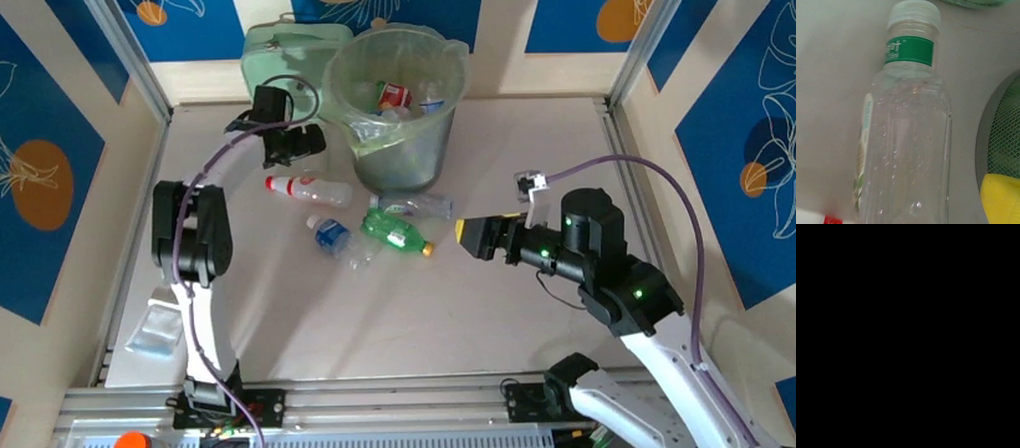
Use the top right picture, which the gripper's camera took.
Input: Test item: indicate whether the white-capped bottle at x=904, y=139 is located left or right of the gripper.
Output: The answer is right.
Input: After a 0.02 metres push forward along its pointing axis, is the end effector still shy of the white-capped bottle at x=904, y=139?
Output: yes
